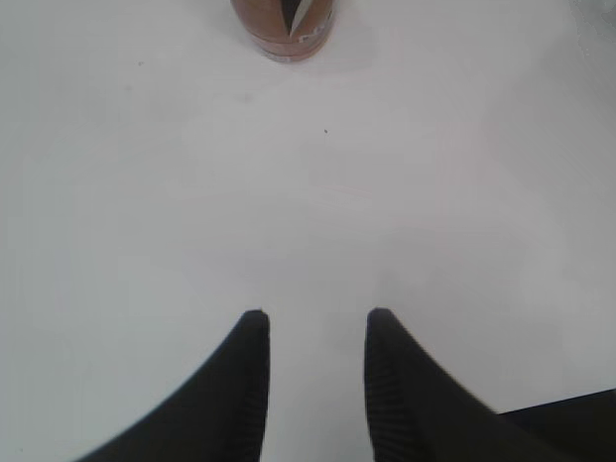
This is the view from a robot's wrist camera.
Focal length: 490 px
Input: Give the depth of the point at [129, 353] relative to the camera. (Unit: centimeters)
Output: 37.1 centimetres.
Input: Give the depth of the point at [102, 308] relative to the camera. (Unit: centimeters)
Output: 36.6 centimetres.
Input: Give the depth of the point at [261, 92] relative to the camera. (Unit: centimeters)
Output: 33.7 centimetres.
